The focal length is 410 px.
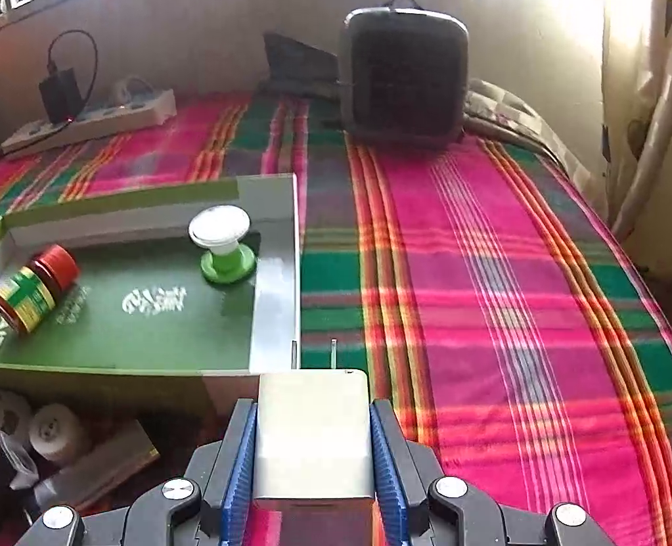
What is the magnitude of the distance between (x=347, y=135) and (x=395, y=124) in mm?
59

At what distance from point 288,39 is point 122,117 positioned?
22.6 centimetres

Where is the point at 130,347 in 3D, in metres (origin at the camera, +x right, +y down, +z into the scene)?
(-0.110, 0.039, 0.194)

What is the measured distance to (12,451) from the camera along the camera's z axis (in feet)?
0.404

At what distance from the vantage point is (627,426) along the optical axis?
0.163 m

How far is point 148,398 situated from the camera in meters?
0.156

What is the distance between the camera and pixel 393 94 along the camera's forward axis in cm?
33.6

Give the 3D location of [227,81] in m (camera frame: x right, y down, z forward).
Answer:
(-0.146, -0.272, 0.507)

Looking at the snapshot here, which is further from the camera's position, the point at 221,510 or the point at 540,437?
the point at 540,437

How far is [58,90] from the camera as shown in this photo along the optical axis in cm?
39.4

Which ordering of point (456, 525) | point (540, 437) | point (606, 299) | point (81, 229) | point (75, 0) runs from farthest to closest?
1. point (75, 0)
2. point (81, 229)
3. point (606, 299)
4. point (540, 437)
5. point (456, 525)

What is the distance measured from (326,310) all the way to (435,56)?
24.9 centimetres

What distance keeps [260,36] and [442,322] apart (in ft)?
1.487

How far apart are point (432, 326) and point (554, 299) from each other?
0.090 meters

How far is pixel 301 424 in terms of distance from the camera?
10.6 centimetres

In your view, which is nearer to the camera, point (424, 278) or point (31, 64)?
point (424, 278)

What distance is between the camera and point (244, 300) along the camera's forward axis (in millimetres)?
220

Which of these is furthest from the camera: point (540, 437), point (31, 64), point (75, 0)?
point (31, 64)

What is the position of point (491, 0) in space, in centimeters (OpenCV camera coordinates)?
(21.4, -37.2, 42.7)

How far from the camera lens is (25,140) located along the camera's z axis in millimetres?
404

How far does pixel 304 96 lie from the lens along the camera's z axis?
0.485 metres

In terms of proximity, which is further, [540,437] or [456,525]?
[540,437]

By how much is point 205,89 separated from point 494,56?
40.6 cm
